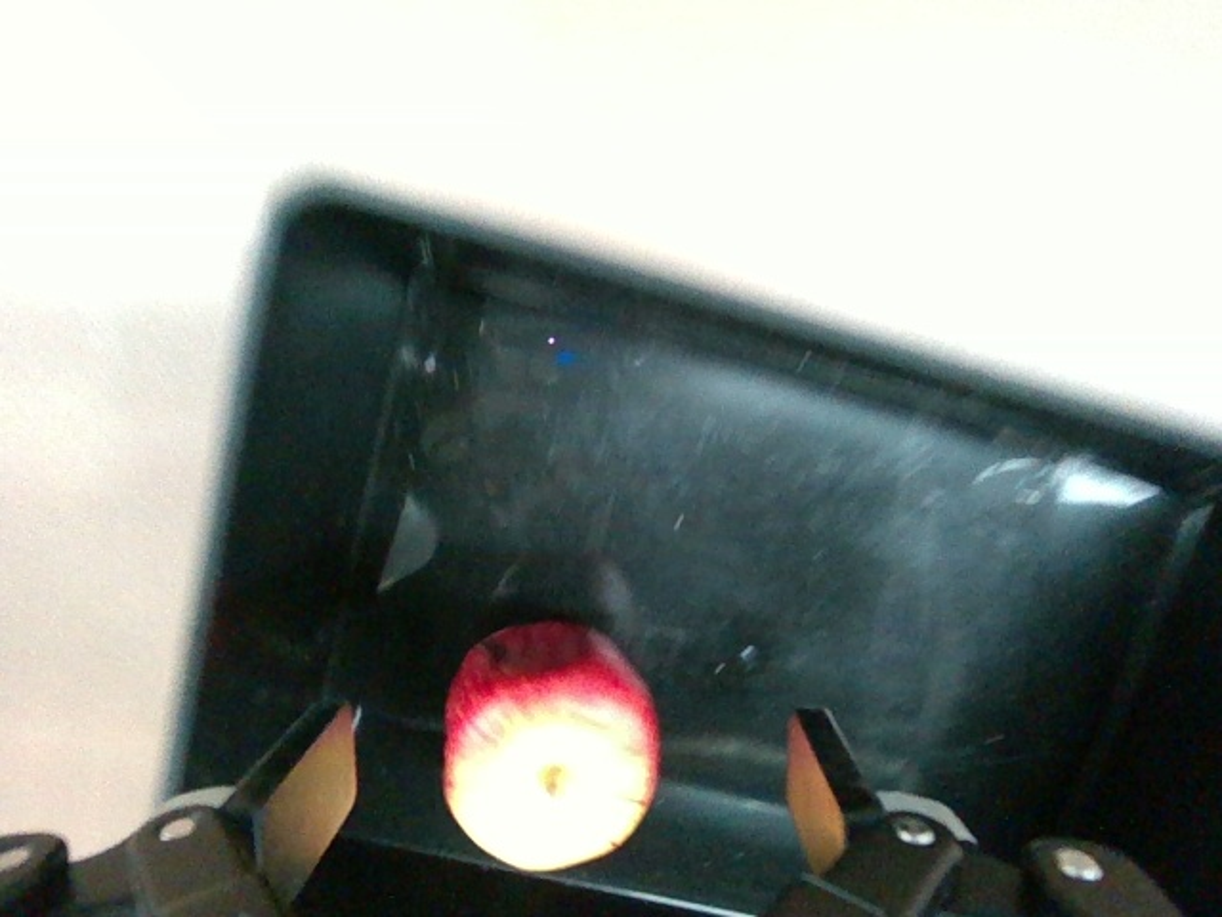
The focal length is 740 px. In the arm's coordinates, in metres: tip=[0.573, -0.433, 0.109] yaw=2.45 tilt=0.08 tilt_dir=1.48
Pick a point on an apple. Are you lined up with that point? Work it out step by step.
Apple: at (550, 742)
Going straight down, the gripper lands at: (575, 593)
Error right in the picture: about -0.008 m
Error up in the picture: about -0.028 m
Picture right, in the arm's axes = (cos(yaw), sin(yaw)) = (cos(2.45), sin(2.45)) = (-0.770, 0.638)
Picture up, in the arm's axes = (-sin(yaw), cos(yaw)) = (-0.638, -0.770)
Move = error right * picture right + error up * picture up = -0.008 * (-0.770, 0.638) + (-0.028) * (-0.638, -0.770) = (0.024, 0.016) m
Goal = tip + move = (0.573, -0.433) + (0.024, 0.016) = (0.597, -0.417) m
Length of the move = sqrt(0.024^2 + 0.016^2) = 0.029 m
Lined up (within 0.02 m)? 0.029 >= 0.02, so no
